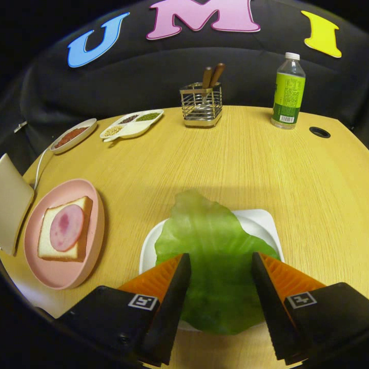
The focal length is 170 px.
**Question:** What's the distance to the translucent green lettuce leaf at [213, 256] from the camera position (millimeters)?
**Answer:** 142

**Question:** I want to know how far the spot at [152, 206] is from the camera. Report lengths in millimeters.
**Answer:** 219

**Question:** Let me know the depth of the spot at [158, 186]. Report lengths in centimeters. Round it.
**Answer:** 25

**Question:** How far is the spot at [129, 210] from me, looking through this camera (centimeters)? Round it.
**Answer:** 22

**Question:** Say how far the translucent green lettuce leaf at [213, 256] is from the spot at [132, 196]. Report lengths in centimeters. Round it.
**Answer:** 15

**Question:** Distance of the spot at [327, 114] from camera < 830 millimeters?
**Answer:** yes

